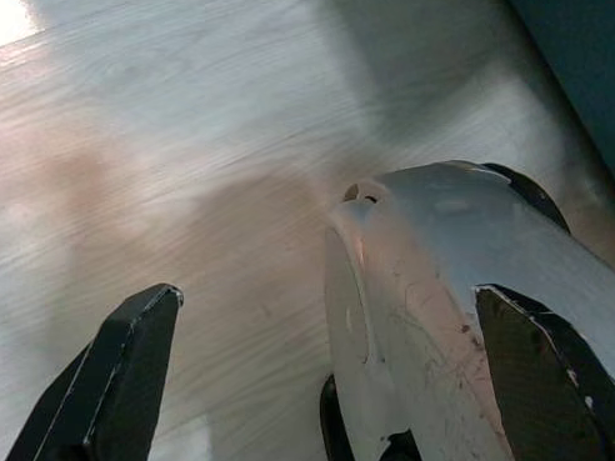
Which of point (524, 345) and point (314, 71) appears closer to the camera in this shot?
point (524, 345)

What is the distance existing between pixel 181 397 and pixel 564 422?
41.4 cm

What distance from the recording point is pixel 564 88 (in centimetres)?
57.6

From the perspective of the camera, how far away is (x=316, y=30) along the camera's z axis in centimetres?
52.0

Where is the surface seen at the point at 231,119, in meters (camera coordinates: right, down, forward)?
(-0.074, -0.108, 0.492)

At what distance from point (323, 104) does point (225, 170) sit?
12.0 centimetres

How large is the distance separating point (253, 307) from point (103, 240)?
14.9 centimetres

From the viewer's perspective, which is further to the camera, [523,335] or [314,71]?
[314,71]

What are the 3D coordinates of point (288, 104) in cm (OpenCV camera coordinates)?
(-2.0, -12.6, 50.5)

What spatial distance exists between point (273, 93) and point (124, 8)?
0.166 meters

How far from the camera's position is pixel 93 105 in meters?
0.469

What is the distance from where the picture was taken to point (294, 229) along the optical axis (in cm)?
48.9

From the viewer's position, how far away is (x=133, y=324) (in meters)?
0.087

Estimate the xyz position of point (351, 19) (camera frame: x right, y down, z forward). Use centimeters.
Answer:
(4.6, -22.0, 52.9)

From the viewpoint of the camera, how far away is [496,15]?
56.9 cm

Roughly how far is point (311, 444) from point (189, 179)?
0.267m

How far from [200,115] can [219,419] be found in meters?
0.281

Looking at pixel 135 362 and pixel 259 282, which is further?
pixel 259 282

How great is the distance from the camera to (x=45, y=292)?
0.439 meters

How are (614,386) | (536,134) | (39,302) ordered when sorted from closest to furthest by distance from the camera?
(614,386) < (39,302) < (536,134)

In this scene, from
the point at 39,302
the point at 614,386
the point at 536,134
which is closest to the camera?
the point at 614,386

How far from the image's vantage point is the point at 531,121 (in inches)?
22.06

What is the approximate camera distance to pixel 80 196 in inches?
17.97
